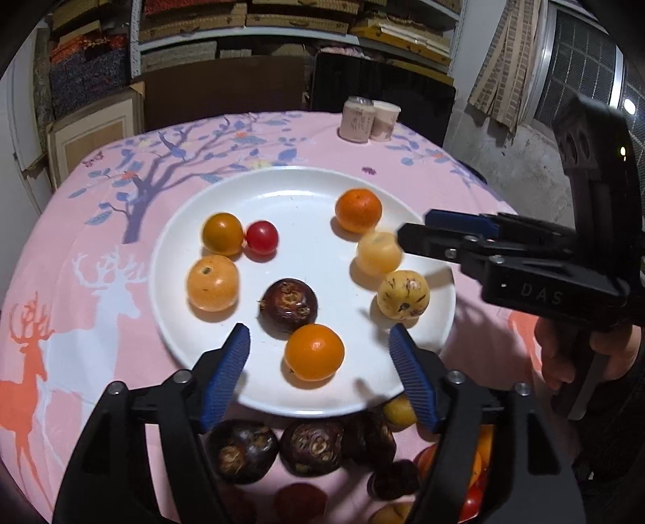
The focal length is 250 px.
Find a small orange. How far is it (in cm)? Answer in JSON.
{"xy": [314, 352], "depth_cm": 13.9}
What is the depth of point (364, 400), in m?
0.127
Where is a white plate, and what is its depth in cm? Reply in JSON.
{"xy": [296, 199], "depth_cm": 27.7}
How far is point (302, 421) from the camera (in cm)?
12.5
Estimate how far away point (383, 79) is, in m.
1.060
